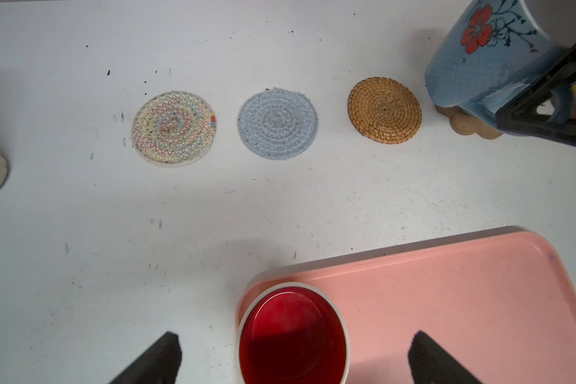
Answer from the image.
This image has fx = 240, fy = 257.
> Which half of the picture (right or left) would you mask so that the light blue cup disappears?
right
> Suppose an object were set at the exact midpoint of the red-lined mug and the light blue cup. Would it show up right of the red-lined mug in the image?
yes
